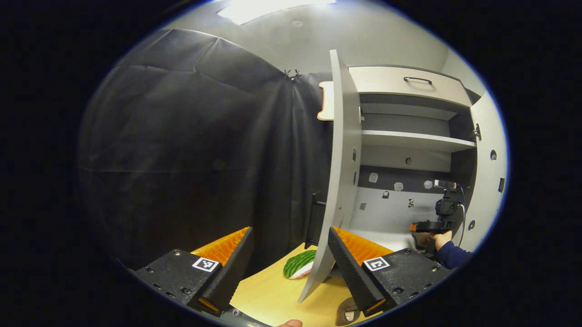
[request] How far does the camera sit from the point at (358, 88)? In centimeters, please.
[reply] 42.3 cm.
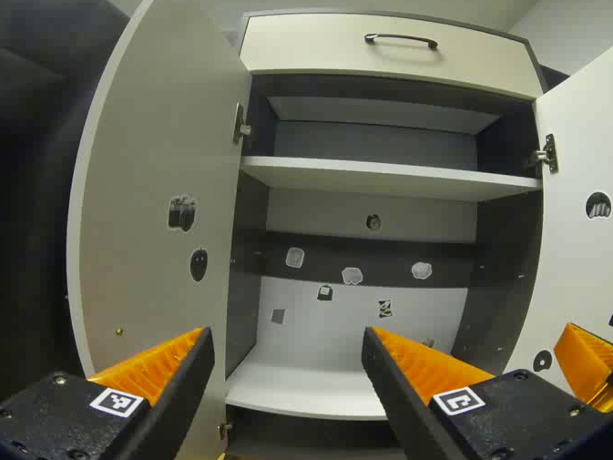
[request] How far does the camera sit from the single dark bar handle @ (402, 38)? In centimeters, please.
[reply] 37.5 cm.
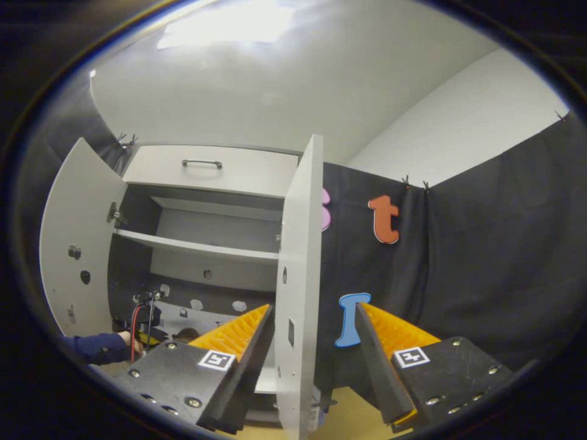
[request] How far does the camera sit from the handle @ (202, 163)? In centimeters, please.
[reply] 47.0 cm.
